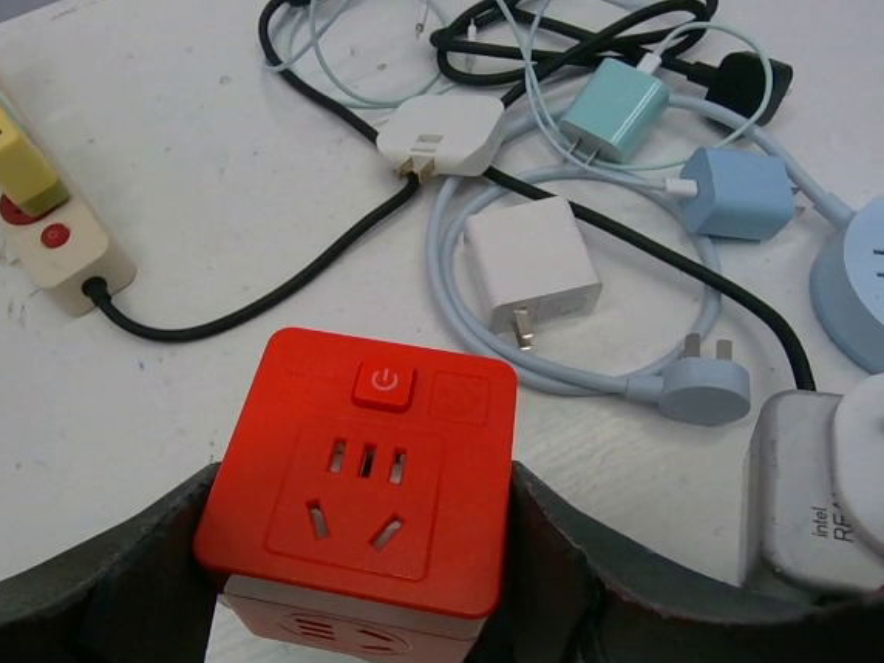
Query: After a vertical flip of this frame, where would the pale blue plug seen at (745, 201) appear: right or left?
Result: Right.
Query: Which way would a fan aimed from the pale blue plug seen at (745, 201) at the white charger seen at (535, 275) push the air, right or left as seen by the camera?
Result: Left.
